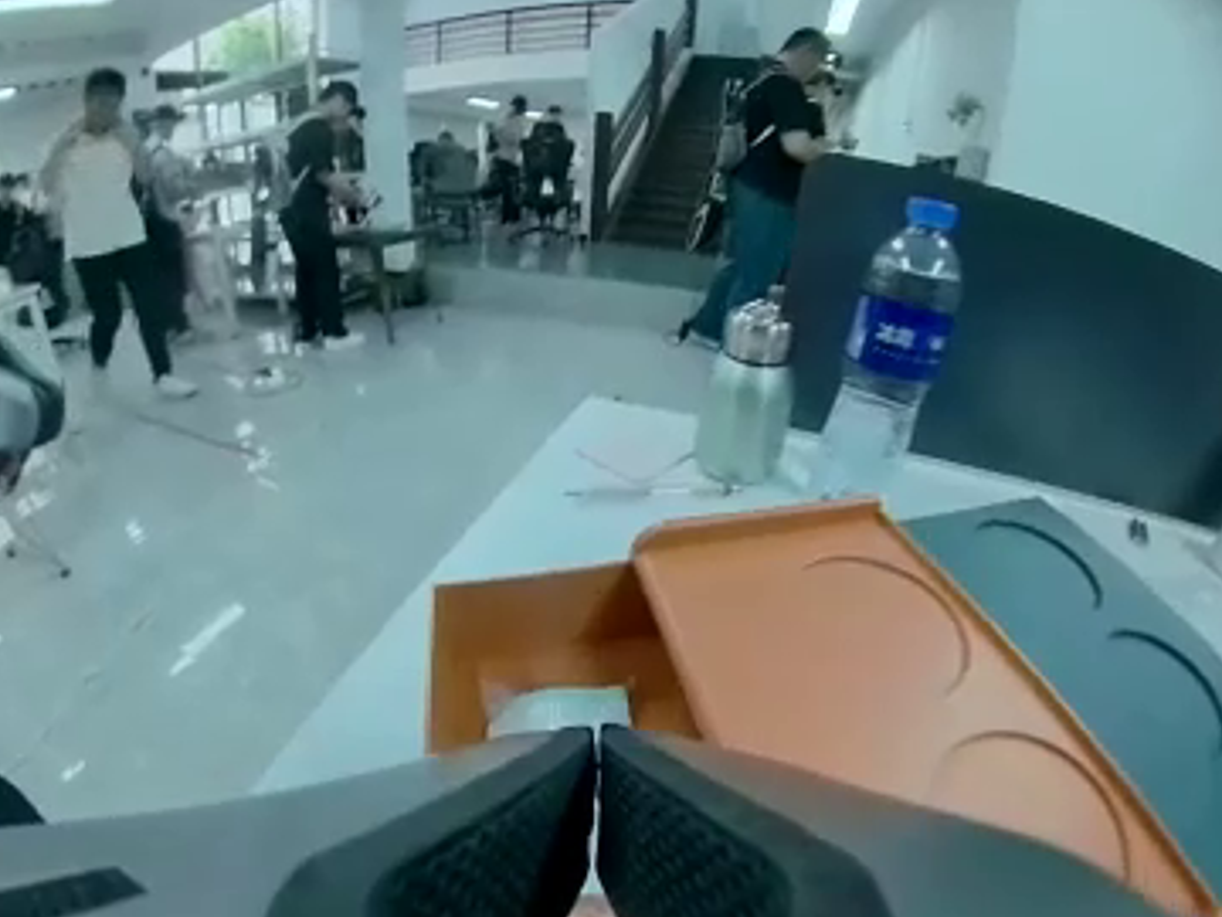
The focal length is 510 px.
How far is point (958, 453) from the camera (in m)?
0.411
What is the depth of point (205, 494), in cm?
153.9
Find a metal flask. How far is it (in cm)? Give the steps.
Pixel: (748, 395)
Opposite edges: (727, 484), (779, 294)
Size in the image = √((779 - 727)² + (484 - 294)²) = 197 px
Real size ≈ 15.0 cm
Depth = focal length · real size / size in the image = 510 · 15.0 / 197 = 38.8 cm
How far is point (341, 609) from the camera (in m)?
1.193
